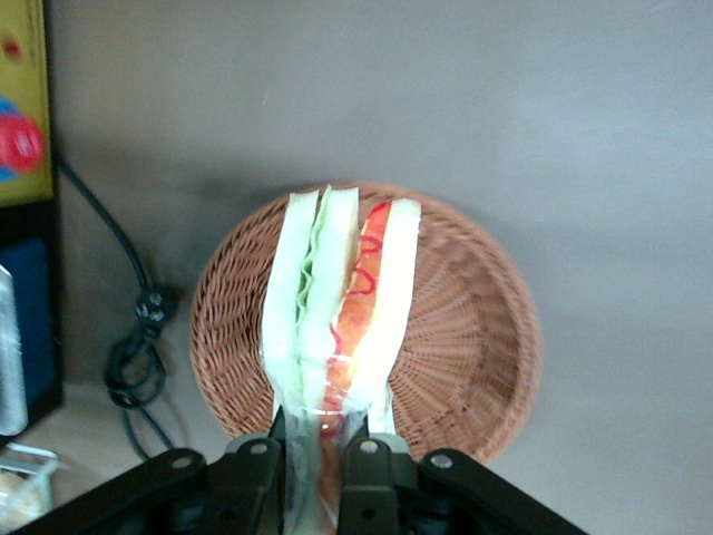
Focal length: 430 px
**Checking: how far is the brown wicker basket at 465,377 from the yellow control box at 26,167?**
My estimate is 0.412m.

